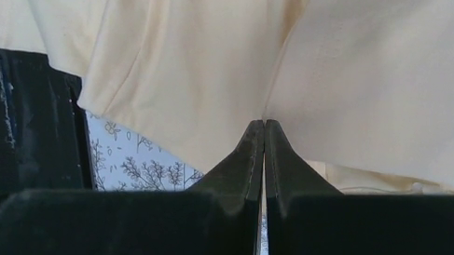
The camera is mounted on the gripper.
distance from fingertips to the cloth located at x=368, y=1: 0.104m
